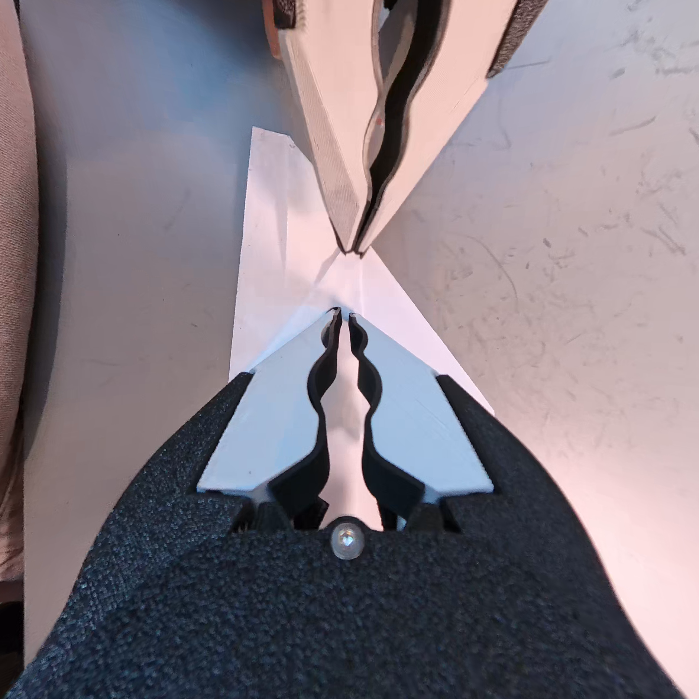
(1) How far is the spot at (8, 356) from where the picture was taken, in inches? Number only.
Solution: 5
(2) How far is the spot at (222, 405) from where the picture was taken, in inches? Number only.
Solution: 3
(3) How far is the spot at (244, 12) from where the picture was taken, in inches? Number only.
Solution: 6
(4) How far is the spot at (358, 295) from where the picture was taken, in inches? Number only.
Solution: 6
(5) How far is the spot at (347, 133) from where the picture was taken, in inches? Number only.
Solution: 3
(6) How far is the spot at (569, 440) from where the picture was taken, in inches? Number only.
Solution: 7
